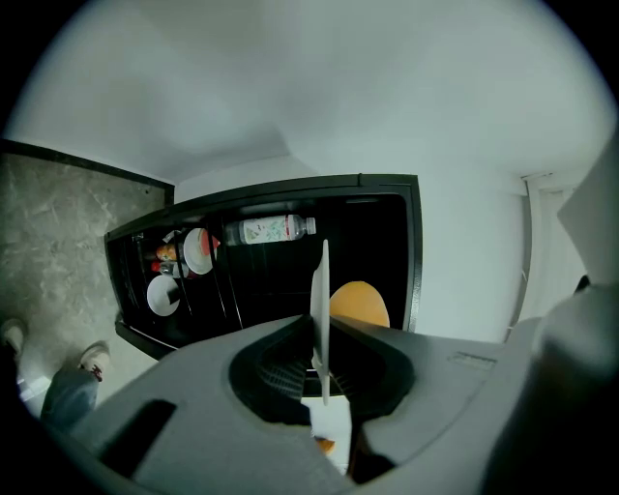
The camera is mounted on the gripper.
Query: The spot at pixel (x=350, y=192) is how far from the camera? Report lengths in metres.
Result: 0.218 metres
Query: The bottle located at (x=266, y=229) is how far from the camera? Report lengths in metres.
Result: 0.320 metres
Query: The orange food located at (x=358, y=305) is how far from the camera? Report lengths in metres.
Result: 0.131 metres
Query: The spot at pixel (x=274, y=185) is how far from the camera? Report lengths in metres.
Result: 0.216 metres
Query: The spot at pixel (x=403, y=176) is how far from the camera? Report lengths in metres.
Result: 0.207 metres
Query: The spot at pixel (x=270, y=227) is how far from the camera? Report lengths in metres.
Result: 0.320 metres
